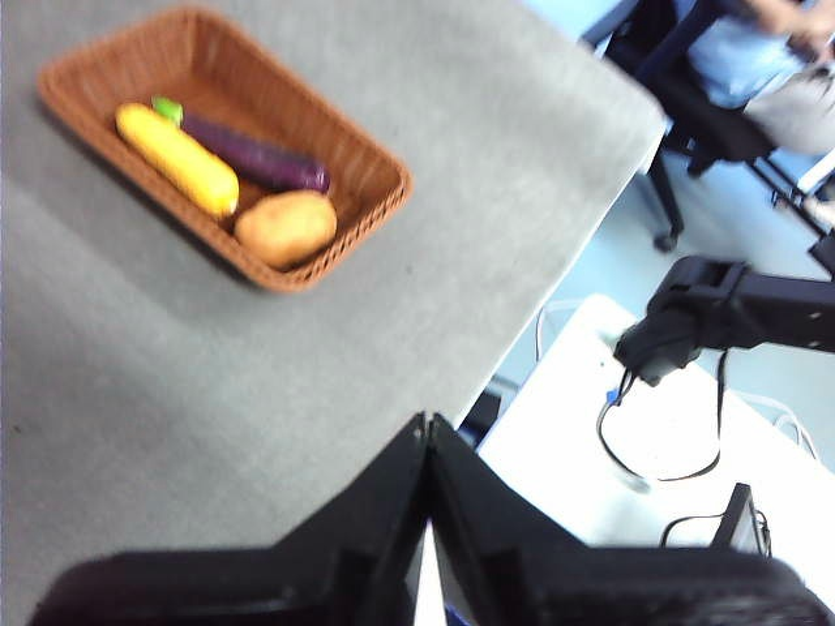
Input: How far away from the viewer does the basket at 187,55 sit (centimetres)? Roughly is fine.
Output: 59 centimetres
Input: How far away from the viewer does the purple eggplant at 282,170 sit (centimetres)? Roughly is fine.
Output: 56 centimetres
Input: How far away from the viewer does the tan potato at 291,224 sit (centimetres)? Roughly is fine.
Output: 52 centimetres
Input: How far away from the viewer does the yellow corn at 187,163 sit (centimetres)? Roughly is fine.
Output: 52 centimetres
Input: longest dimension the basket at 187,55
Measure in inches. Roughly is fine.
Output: 11 inches
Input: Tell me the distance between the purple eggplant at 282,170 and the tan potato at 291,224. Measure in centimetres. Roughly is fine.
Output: 7 centimetres
